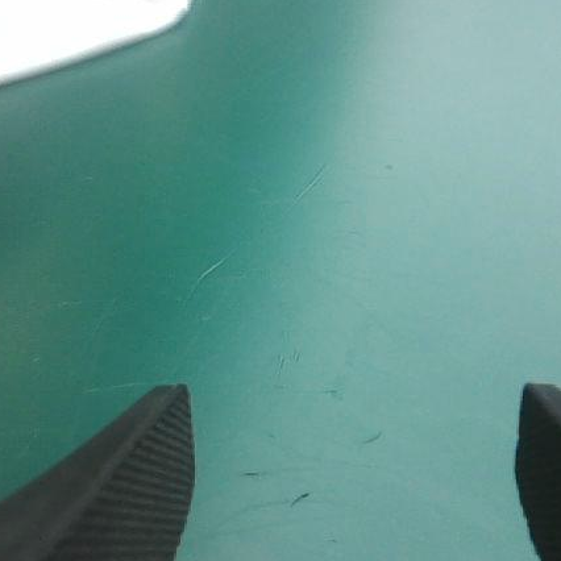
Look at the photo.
To be in line with the T-shirt at pixel 30,28, the fingertips should slide 19.0 centimeters to the left.
For the fingertips to be even with the T-shirt at pixel 30,28, the arm must advance 31.4 centimeters.
Per the wrist feed, pointing the jaws at the T-shirt at pixel 30,28 needs a move up.
